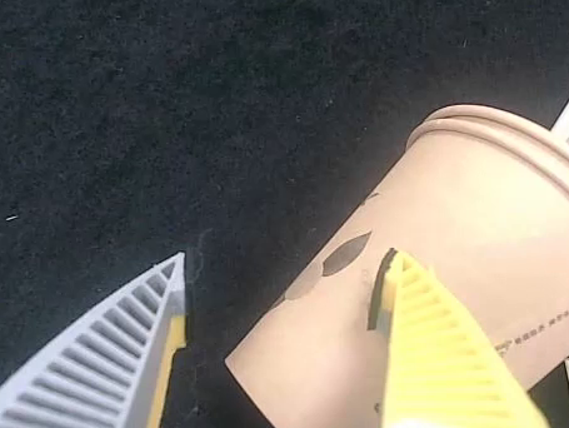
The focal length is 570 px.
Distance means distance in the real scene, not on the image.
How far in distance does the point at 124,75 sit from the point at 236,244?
0.210 feet

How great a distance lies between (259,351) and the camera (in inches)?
5.77

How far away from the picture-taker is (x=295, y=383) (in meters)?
0.133

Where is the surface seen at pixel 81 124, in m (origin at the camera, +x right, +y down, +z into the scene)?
(-0.062, -0.027, 0.170)

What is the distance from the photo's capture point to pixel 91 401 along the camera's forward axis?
90 mm

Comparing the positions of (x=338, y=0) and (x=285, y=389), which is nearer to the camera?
(x=285, y=389)

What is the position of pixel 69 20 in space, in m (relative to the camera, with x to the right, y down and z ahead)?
(-0.067, -0.060, 0.172)

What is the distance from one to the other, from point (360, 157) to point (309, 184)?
0.021 metres

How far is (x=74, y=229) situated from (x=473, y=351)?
0.119 meters

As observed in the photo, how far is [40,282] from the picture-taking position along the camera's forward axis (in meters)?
0.163

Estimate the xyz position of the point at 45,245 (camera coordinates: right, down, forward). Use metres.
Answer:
(-0.070, 0.009, 0.164)

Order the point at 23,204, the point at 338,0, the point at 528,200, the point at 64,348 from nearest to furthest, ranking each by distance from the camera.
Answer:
1. the point at 64,348
2. the point at 528,200
3. the point at 23,204
4. the point at 338,0

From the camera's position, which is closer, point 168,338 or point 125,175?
point 168,338

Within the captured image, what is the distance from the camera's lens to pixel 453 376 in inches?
3.57

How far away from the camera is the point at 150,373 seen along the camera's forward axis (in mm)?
102

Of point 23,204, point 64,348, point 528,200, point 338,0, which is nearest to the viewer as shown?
point 64,348

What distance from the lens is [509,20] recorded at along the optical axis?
0.709 feet

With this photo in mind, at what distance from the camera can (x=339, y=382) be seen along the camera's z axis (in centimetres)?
12.6

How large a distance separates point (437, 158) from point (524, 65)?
9.4cm

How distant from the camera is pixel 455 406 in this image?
0.085 metres

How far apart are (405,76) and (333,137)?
1.41 inches

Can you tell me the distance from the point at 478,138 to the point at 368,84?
0.067m

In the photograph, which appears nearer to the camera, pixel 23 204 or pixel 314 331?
pixel 314 331
